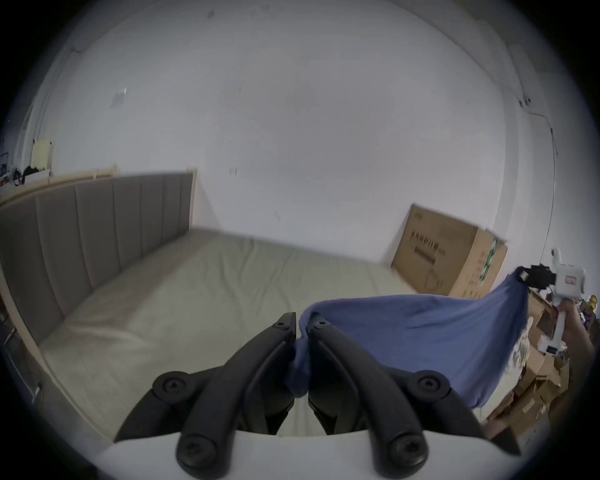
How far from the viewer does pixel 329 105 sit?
2.938 ft

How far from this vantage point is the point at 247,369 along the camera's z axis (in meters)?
0.055

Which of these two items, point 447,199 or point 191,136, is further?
point 447,199

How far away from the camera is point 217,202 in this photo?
1.056 m

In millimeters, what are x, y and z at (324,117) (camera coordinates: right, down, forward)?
(151, -765, 922)

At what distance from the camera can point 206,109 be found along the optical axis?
83.7cm

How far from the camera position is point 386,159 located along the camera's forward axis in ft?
3.348

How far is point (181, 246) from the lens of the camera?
80.0cm

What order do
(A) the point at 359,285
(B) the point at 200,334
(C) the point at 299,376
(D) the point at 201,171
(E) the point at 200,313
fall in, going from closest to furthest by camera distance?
(C) the point at 299,376 → (B) the point at 200,334 → (E) the point at 200,313 → (A) the point at 359,285 → (D) the point at 201,171

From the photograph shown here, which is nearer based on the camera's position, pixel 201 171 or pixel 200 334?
pixel 200 334

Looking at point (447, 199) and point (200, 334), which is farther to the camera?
point (447, 199)

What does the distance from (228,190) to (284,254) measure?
53.6 cm

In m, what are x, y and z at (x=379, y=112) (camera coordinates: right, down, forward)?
(0.531, -0.855, 0.911)

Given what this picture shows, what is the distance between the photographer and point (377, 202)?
1.115 metres

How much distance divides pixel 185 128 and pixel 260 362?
1351 millimetres

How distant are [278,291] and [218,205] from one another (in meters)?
0.730

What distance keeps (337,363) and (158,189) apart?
0.947 meters

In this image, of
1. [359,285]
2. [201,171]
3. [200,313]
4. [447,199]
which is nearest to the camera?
[200,313]

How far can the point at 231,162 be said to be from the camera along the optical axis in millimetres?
983

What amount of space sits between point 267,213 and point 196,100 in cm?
95.1

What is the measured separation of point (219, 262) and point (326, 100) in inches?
44.19

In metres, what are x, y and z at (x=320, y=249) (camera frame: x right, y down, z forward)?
(0.136, 0.059, 1.195)

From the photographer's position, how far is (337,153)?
1.003 metres
